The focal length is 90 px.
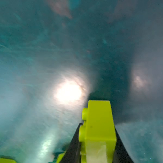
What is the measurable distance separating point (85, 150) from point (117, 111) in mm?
42

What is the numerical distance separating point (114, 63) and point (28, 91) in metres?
0.088

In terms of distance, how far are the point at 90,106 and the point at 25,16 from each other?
0.078 m

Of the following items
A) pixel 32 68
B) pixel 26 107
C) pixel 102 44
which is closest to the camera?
pixel 102 44

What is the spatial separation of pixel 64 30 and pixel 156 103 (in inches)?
3.68

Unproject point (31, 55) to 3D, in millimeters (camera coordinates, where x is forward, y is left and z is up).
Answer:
(79, 41, 20)

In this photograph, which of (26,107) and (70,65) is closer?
(70,65)

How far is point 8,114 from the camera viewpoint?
0.125m

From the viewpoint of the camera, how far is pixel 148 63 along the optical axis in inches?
2.39

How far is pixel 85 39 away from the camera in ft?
0.208

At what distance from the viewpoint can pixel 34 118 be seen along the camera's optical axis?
4.69 inches

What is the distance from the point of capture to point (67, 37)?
0.066m

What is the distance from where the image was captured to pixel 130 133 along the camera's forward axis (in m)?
0.097

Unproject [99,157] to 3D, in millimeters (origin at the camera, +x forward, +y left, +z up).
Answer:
(69, -14, -52)

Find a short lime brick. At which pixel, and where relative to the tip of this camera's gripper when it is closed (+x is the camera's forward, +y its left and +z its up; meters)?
(98,122), offset (-0.030, -0.002, 0.017)

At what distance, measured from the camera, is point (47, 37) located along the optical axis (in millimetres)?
69

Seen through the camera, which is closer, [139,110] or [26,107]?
[139,110]

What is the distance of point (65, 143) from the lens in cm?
13.1
